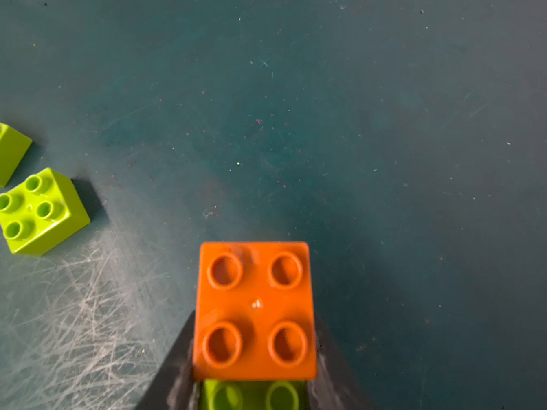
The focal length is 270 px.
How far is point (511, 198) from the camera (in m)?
0.17
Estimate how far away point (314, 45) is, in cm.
21.1
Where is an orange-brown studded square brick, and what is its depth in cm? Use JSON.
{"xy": [255, 334], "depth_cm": 6.7}
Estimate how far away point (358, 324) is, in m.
0.15
